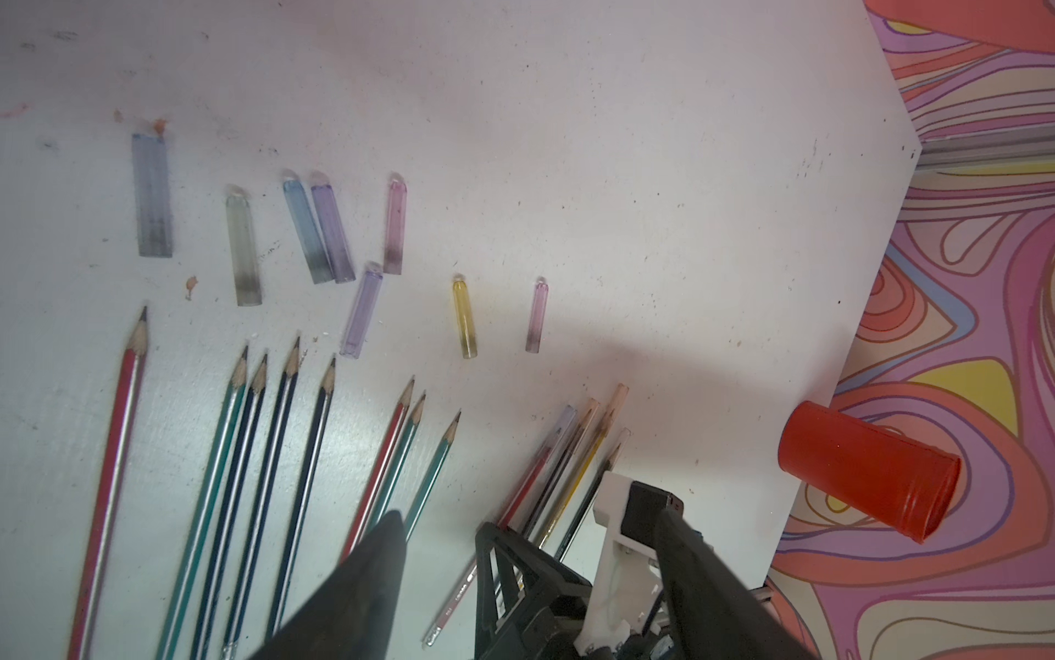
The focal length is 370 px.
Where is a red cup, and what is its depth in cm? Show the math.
Pixel: (892, 475)
Endpoints: (850, 505), (882, 429)
Size in pixels = √((882 - 850)² + (505 - 429)²) = 82 px
Actual size ≈ 9.7 cm
Depth = focal length · actual size / size in pixels = 370 · 9.7 / 82 = 43.8 cm
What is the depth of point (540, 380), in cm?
28.5
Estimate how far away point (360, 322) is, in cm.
21.1
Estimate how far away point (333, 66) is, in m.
0.182
